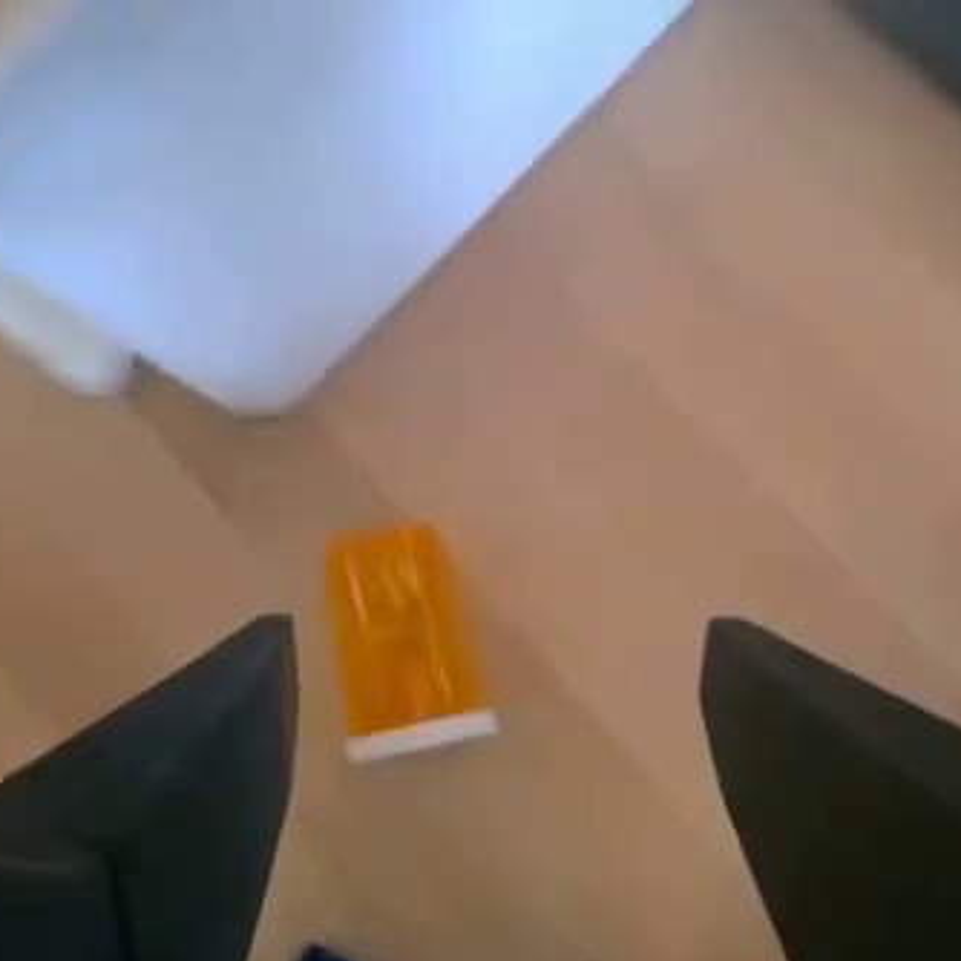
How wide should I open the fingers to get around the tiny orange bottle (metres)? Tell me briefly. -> In reality, the tiny orange bottle is 0.043 metres wide.
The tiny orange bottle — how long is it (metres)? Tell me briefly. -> The longest measurement of the tiny orange bottle is around 0.073 metres.
